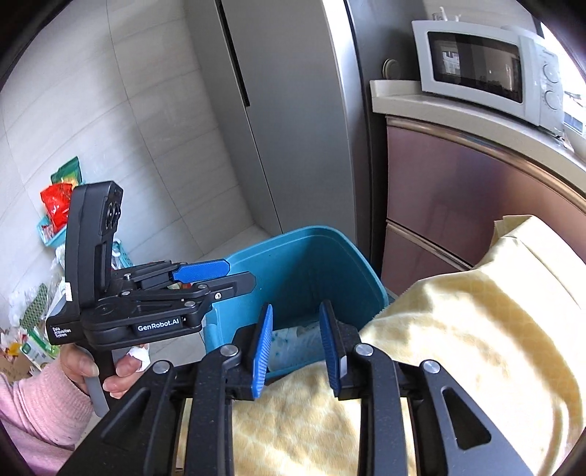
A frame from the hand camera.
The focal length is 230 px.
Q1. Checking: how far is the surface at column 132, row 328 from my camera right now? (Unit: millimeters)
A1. 103 millimetres

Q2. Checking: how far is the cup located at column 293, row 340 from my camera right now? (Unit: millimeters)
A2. 322 millimetres

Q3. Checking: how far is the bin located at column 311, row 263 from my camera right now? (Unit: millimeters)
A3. 352 millimetres

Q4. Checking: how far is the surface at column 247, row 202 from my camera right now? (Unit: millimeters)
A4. 1427 millimetres

